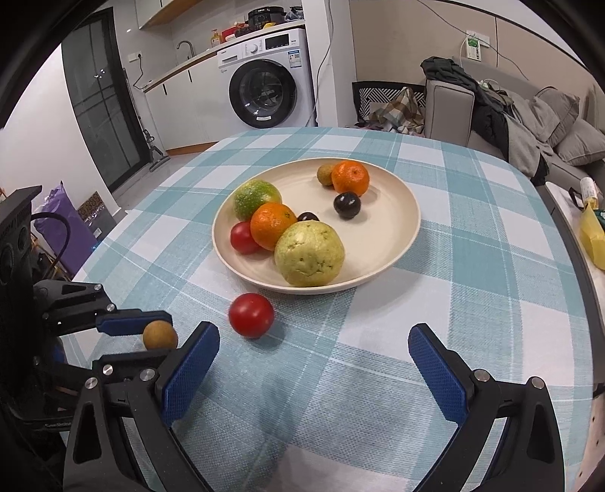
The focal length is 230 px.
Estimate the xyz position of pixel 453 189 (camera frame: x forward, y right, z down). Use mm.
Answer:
(254, 184, -96)

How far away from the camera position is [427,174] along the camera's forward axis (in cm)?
28.0

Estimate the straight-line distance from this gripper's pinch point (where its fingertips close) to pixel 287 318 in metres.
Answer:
0.043

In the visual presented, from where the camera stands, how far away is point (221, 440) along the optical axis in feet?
0.356

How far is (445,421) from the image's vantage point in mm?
101

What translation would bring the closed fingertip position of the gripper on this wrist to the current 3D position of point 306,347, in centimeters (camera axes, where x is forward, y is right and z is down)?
(2.1, -0.6, 2.2)

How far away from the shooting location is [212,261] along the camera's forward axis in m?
0.215

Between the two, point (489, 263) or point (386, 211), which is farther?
point (386, 211)

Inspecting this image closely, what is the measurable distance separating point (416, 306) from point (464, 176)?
246 millimetres

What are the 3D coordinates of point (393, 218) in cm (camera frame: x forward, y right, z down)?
(21.6, 7.9, -4.2)

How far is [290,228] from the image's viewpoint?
0.500ft

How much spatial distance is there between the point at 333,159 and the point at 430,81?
3.134 feet

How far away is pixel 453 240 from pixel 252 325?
19.5 cm

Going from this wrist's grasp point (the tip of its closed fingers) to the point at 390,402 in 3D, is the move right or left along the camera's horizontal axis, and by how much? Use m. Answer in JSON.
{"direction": "right", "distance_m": 0.046}

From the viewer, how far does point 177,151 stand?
6.237 feet

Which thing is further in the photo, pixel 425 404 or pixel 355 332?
pixel 355 332

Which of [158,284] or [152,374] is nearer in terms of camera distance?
[152,374]

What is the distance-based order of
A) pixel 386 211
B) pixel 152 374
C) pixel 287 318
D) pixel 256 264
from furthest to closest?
1. pixel 386 211
2. pixel 256 264
3. pixel 287 318
4. pixel 152 374

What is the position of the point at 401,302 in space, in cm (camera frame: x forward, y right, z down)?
(16.4, 6.6, 3.0)

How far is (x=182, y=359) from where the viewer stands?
0.076m

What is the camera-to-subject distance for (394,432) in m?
0.104

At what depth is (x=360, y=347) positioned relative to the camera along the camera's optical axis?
146 mm

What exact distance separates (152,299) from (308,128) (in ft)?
1.473

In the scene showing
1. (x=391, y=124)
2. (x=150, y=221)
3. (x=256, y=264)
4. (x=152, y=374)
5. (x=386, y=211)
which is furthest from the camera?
(x=391, y=124)

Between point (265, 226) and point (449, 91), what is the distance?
1.004m

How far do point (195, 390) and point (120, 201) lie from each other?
7.727ft

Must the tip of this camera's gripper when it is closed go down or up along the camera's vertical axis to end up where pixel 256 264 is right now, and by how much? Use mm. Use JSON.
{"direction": "up", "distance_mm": 34}
